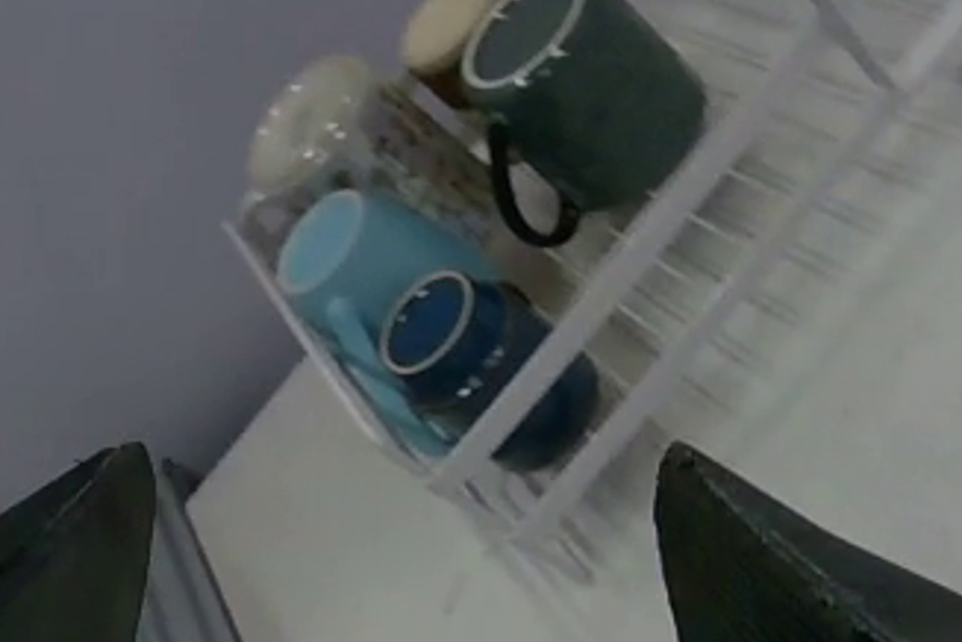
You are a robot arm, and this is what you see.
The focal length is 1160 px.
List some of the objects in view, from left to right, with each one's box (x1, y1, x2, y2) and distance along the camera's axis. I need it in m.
- light blue mug: [277, 188, 497, 456]; 0.512 m
- dark blue mug: [380, 271, 600, 471]; 0.461 m

